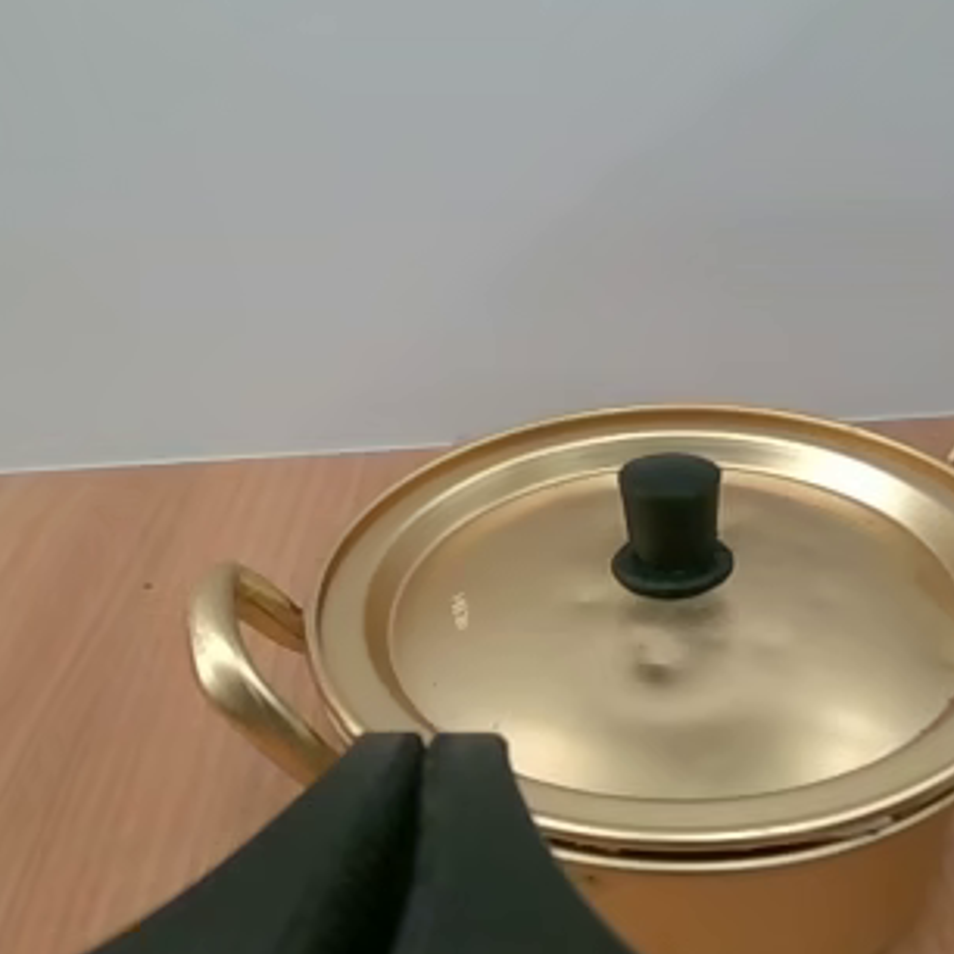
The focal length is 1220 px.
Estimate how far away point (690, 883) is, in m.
0.22
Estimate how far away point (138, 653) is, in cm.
38.7
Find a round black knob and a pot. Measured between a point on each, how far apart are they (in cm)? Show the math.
Round black knob: at (674, 559), depth: about 27.0 cm
Pot: at (759, 640), depth: about 25.6 cm
Difference across the image: about 2.3 cm
Depth difference = 27.0 - 25.6 = 1.4 cm
Straight-line distance = sqrt(difference across the image^2 + depth difference^2) = sqrt(2.3^2 + 1.4^2) = 2.7 cm
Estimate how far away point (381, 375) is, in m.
0.49
